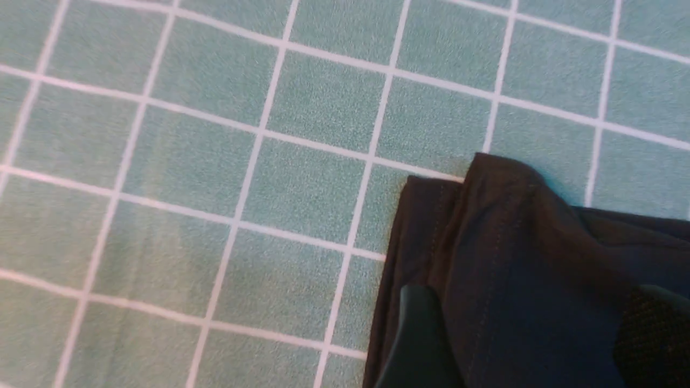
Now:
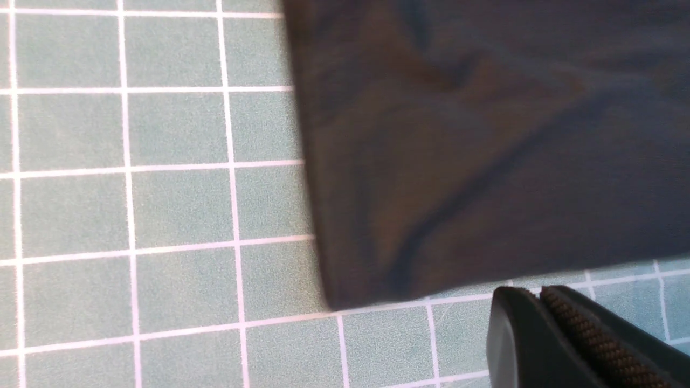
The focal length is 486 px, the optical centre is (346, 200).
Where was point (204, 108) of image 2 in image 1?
out of view
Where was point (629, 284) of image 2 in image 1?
out of view
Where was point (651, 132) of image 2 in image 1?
out of view
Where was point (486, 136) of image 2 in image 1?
out of view
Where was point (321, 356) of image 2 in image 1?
out of view
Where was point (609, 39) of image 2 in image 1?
out of view
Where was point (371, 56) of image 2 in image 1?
out of view
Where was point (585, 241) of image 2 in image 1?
out of view
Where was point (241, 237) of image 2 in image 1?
out of view
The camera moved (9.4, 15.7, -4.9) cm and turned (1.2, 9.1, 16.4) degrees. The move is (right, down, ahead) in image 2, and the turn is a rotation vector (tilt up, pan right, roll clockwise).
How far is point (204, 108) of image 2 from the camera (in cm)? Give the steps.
In image 1: out of view, so can't triangulate
Estimated depth ≈ 24.8 cm
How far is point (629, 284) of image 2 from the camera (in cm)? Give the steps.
In image 1: out of view, so can't triangulate
Estimated depth ≈ 28.2 cm
